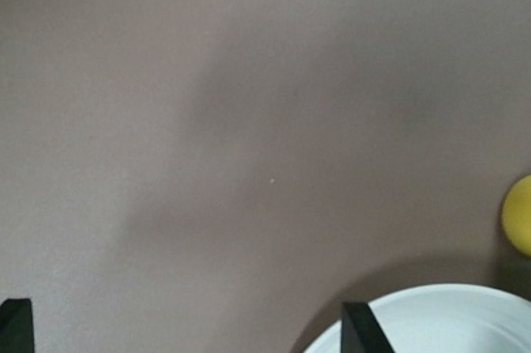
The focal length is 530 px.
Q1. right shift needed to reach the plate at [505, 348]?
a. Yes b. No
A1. a. Yes

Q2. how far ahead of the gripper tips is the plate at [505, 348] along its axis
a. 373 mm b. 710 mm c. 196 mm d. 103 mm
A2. d. 103 mm

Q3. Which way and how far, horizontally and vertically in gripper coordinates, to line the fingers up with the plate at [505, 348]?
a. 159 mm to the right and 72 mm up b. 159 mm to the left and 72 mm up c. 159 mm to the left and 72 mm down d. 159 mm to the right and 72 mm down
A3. d. 159 mm to the right and 72 mm down

